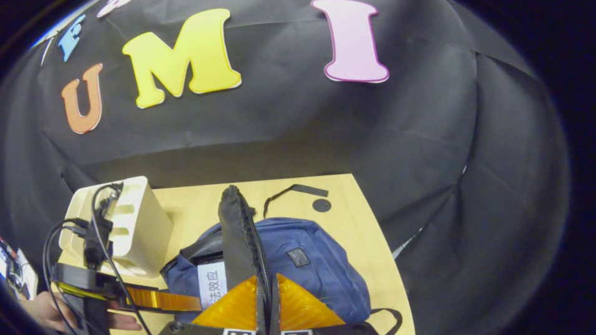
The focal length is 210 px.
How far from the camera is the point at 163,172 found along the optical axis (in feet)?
2.113

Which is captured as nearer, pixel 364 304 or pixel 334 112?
pixel 364 304

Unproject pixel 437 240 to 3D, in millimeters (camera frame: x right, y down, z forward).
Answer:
(578, 285, 637)

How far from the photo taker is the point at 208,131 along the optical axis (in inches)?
22.58

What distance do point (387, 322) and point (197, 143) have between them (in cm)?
74.5

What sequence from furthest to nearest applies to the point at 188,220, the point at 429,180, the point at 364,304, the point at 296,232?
the point at 429,180 > the point at 188,220 > the point at 296,232 > the point at 364,304

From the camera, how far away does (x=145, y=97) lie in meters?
0.491

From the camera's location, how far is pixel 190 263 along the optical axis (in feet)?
1.183

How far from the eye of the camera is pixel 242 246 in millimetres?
147

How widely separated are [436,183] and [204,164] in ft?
2.706

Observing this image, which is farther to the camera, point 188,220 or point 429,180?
point 429,180

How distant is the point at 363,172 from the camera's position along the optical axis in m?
0.679

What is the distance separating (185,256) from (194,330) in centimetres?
41.9

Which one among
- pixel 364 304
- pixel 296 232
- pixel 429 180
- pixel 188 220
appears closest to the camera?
pixel 364 304

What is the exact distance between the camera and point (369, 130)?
587mm

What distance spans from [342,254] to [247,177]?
0.446 m

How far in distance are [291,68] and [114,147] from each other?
27.97 inches

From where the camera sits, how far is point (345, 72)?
47.9cm

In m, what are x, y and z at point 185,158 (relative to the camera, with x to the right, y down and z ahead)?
(-0.367, -0.049, 0.614)

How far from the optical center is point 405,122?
0.550 metres

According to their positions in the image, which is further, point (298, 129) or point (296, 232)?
point (298, 129)

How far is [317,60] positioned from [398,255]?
0.982 metres

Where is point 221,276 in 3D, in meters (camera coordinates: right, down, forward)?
(-0.148, 0.242, 0.332)
